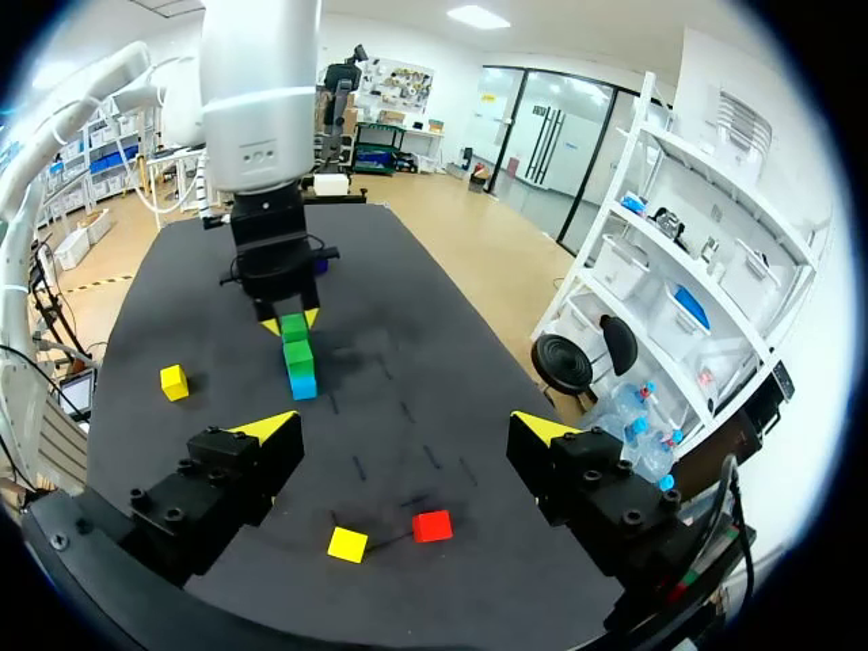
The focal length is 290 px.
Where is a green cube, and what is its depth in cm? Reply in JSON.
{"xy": [296, 351], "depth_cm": 30.5}
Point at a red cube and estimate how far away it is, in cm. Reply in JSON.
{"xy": [431, 525], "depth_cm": 21.9}
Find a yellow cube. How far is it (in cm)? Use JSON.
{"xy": [347, 543], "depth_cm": 19.0}
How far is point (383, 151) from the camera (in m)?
3.155
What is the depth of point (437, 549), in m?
0.222
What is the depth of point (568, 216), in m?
2.810
